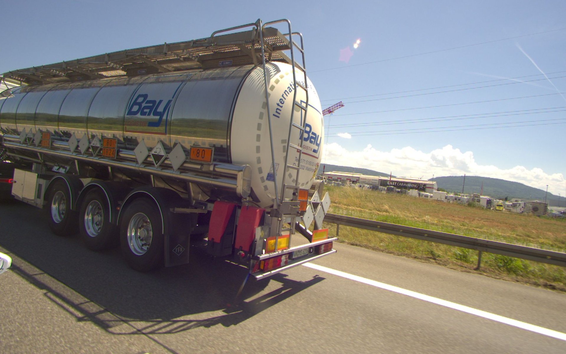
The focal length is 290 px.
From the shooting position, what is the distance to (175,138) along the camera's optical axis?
4334mm

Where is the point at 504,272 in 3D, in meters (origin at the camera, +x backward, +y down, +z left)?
(-7.52, 2.18, -5.68)

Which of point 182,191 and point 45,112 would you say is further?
point 45,112

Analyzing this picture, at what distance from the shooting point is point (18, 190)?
7115mm

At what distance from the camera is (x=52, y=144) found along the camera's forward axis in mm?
5955

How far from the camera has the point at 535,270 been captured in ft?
28.5

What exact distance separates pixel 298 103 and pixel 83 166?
620 cm

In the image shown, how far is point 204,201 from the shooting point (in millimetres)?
3617

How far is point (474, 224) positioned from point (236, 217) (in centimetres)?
1475

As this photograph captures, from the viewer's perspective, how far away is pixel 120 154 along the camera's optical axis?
469 cm

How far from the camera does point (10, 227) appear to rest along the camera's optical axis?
19.0ft

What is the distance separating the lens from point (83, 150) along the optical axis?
5446 mm

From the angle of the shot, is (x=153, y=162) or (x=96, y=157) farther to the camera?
(x=96, y=157)

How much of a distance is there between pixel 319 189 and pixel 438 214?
16.7 meters

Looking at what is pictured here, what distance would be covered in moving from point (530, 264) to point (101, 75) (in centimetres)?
1248

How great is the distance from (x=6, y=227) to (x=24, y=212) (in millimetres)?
1957

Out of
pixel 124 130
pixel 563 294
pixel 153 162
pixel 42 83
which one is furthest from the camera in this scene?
pixel 42 83

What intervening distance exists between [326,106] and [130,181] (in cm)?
467

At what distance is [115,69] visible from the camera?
20.5ft

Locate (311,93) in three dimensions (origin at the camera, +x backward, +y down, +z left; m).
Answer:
(-3.22, -0.97, -0.30)

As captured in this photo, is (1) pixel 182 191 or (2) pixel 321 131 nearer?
(2) pixel 321 131

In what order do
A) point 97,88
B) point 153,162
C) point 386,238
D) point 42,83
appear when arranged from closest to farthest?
1. point 153,162
2. point 97,88
3. point 42,83
4. point 386,238

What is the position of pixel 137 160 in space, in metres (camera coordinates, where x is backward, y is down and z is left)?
(-4.51, -0.36, 2.28)
